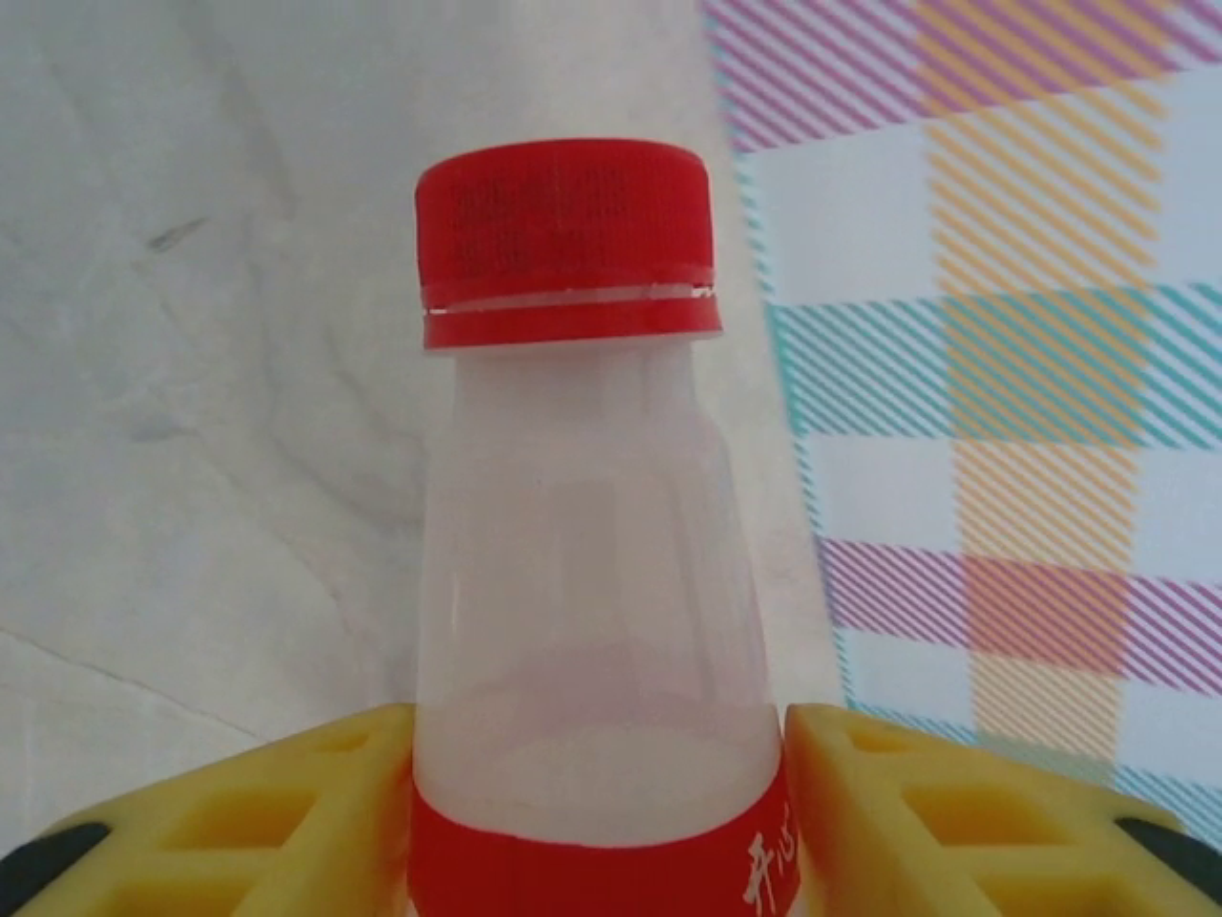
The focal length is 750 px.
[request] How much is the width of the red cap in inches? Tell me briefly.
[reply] The breadth of the red cap is about 0.7 inches.
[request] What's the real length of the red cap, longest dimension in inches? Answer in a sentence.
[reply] The object referred to as the red cap is roughly 1.2 inches long.
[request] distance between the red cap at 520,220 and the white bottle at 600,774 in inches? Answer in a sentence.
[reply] The Euclidean distance from the red cap at 520,220 to the white bottle at 600,774 measures 2.1 inches.
